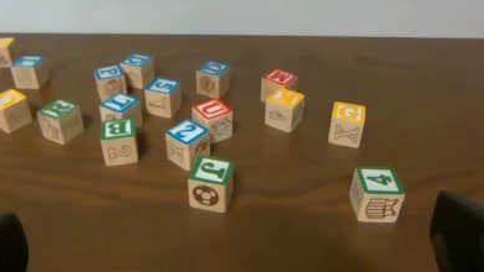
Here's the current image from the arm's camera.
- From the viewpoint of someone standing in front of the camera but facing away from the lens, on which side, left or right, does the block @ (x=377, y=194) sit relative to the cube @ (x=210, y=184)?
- right
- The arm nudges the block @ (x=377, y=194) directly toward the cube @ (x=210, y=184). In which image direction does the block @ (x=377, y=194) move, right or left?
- left
